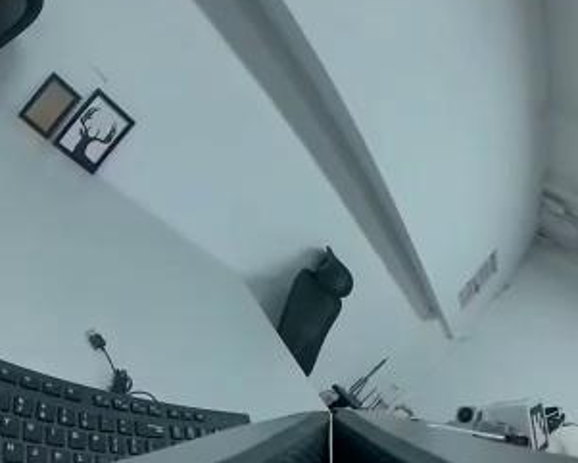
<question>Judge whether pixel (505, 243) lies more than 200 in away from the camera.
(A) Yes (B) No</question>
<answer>B</answer>
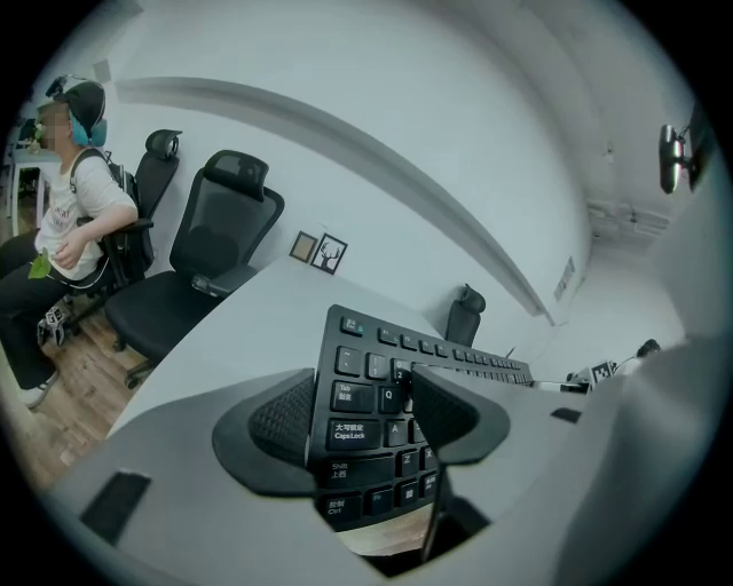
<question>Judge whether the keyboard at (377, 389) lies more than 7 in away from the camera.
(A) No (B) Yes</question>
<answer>A</answer>
